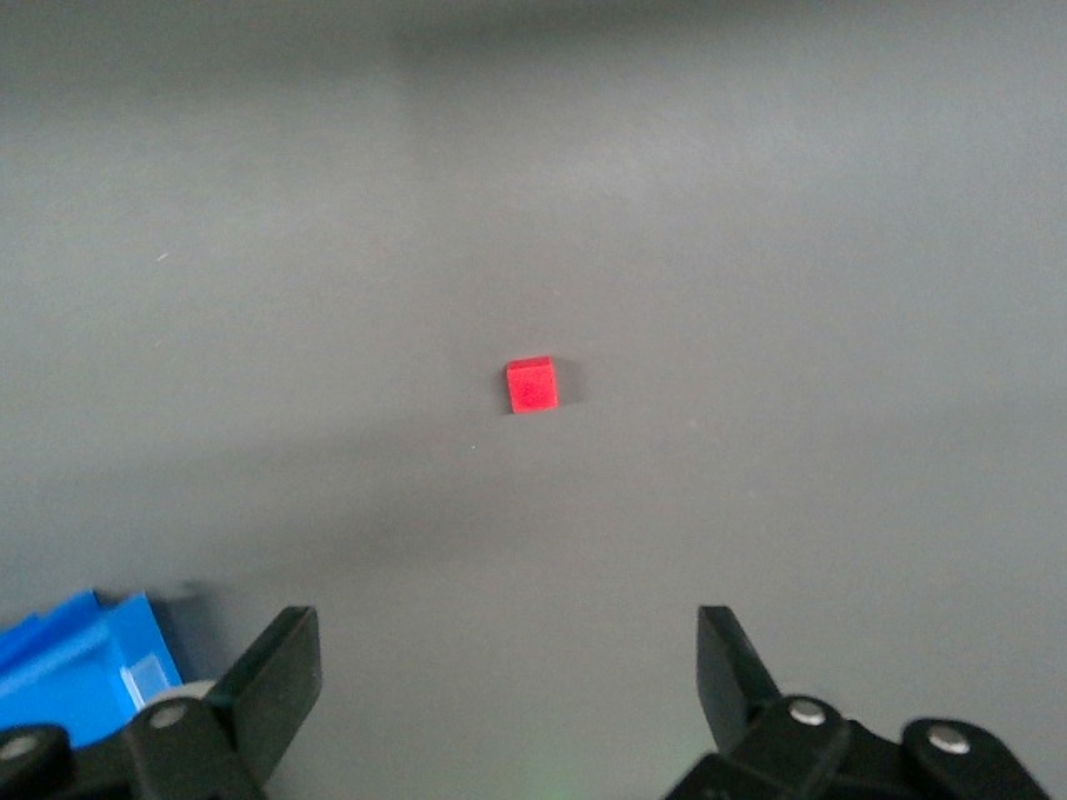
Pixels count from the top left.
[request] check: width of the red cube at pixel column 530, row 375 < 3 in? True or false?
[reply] True.
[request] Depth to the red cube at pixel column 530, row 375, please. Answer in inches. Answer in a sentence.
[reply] I'd estimate 20.4 in.
